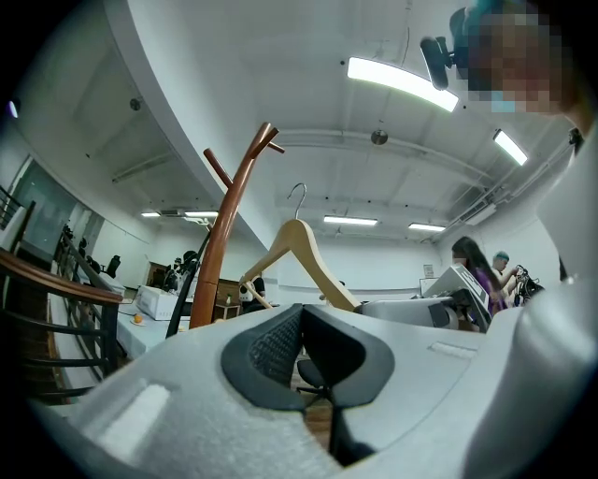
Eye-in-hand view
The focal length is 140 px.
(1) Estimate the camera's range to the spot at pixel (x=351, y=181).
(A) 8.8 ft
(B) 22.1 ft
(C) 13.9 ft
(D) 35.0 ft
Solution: (A) 8.8 ft
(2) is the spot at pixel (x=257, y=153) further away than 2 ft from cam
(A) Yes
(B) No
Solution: (B) No
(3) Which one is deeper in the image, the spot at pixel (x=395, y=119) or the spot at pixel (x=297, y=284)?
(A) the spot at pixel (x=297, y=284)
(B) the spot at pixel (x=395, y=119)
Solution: (A) the spot at pixel (x=297, y=284)
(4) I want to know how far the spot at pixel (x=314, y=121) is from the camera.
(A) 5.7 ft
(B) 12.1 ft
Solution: (A) 5.7 ft
